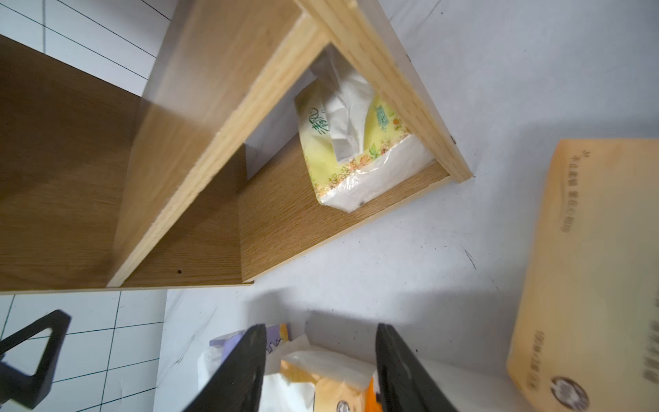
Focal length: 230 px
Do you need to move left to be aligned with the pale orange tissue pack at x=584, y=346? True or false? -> False
